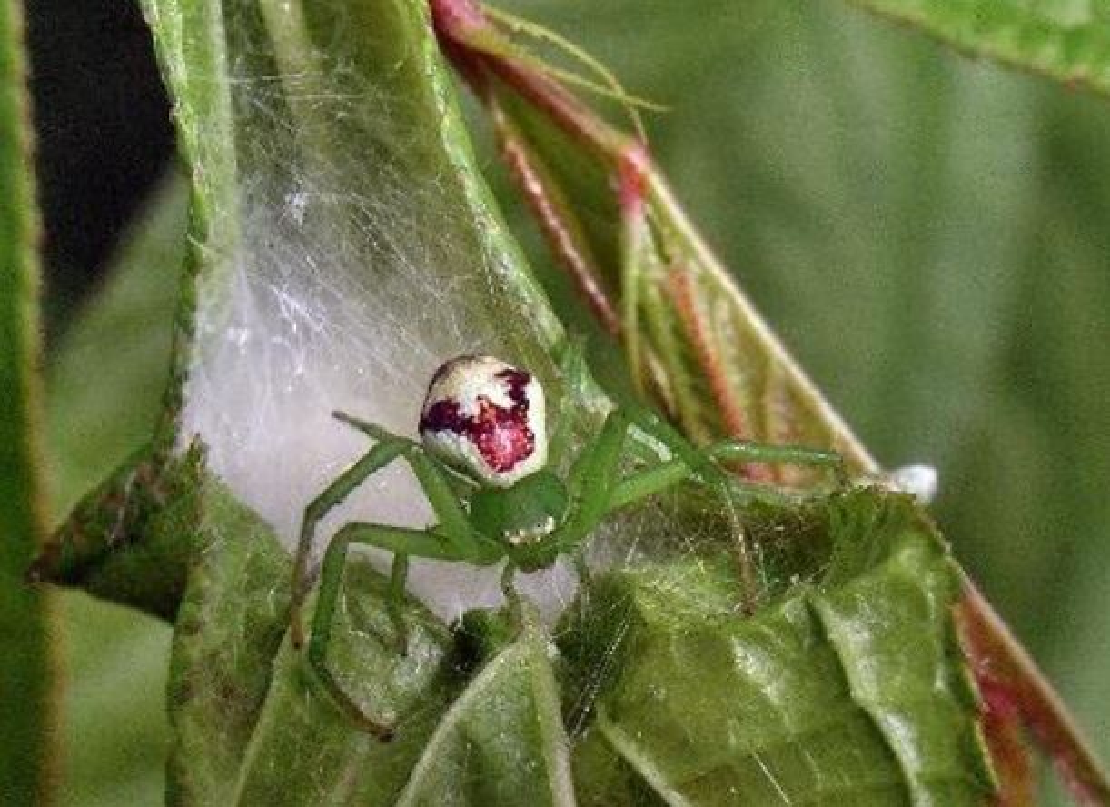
[INFO] the spider at pixel (498, 488) depth (cm): 9.7
[INFO] the spot at (907, 682) distance from viewpoint (cm): 8.1
[INFO] the spot at (380, 351) depth value (cm): 9.2
[INFO] the spot at (287, 344) depth (from camera) (cm): 9.1
[INFO] camera-to-spot at (242, 644) distance (cm): 8.3
